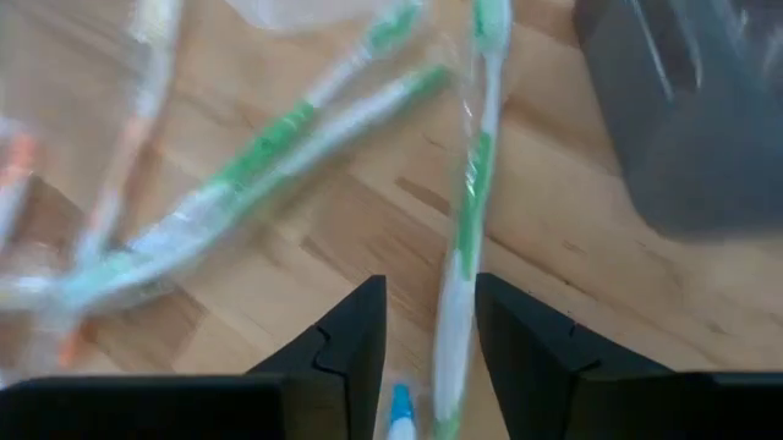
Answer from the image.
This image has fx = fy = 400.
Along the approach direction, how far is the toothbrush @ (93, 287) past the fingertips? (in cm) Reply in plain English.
Only counting the approach direction, the toothbrush @ (93, 287) is forward of the fingertip plane by 4.3 centimetres.

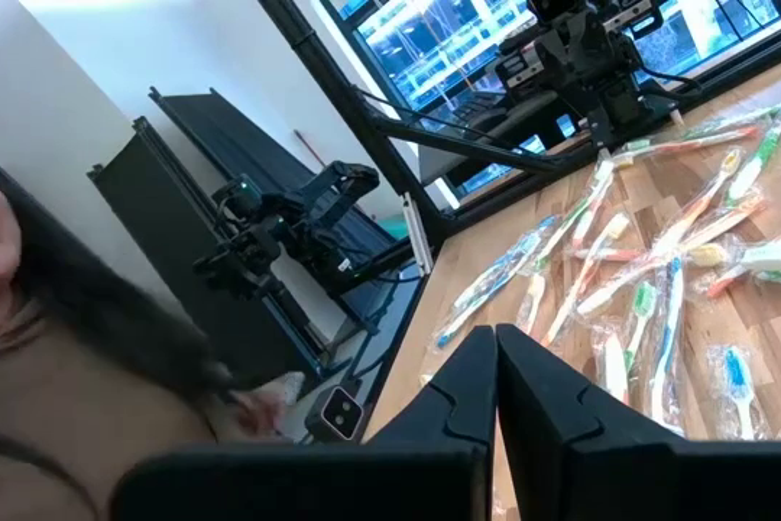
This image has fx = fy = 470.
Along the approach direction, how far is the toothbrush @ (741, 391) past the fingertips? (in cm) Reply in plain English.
Only counting the approach direction, the toothbrush @ (741, 391) is forward of the fingertip plane by 13.5 centimetres.

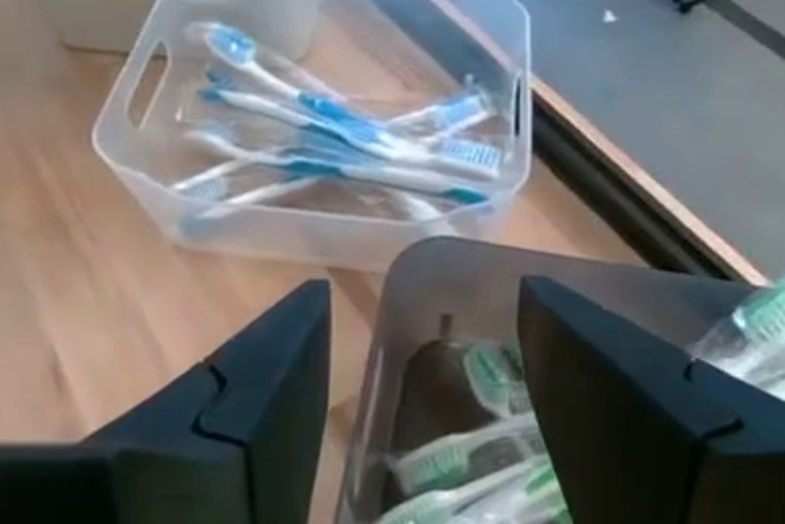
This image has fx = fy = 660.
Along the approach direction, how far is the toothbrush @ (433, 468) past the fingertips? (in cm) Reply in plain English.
Only counting the approach direction, the toothbrush @ (433, 468) is forward of the fingertip plane by 10.9 centimetres.

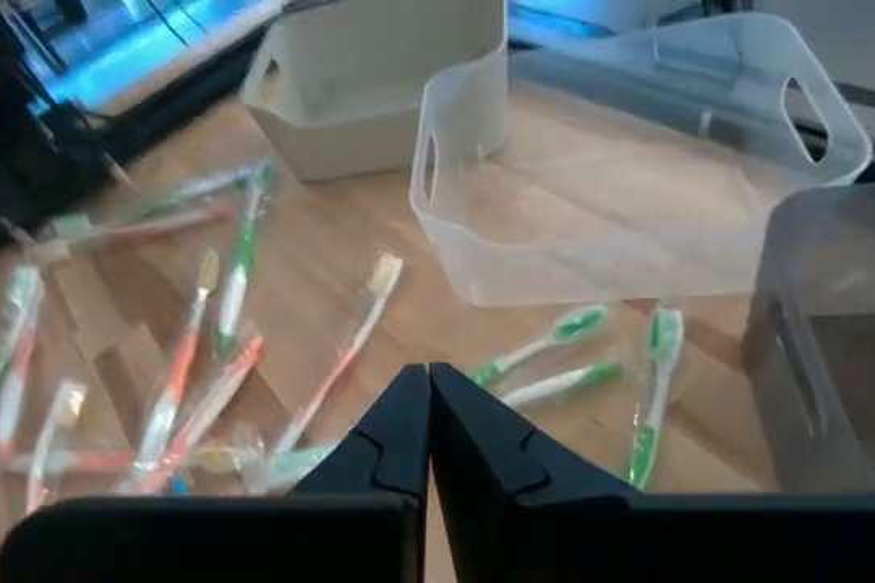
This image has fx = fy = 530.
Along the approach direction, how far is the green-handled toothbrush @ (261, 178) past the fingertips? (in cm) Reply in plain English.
Only counting the approach direction, the green-handled toothbrush @ (261, 178) is forward of the fingertip plane by 36.0 centimetres.

